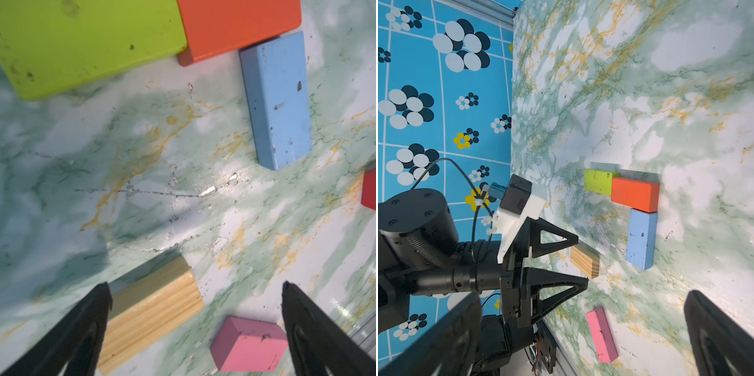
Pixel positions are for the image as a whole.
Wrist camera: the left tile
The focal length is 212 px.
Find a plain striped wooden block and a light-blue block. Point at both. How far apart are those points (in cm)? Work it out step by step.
Plain striped wooden block: pixel (151, 312), depth ~ 11.0 cm
Light-blue block: pixel (278, 102), depth ~ 10.7 cm
Offset in the image plane ~ 12.0 cm
Depth offset = 11.0 - 10.7 = 0.3 cm
Distance = sqrt(offset in the image plane**2 + depth offset**2) = sqrt(12.0**2 + 0.3**2) = 12.0 cm
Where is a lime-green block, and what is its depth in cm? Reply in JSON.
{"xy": [75, 41], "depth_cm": 6.8}
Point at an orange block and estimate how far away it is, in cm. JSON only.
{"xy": [236, 24], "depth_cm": 8.7}
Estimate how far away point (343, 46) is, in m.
0.13
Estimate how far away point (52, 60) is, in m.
0.07
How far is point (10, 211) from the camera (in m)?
0.09
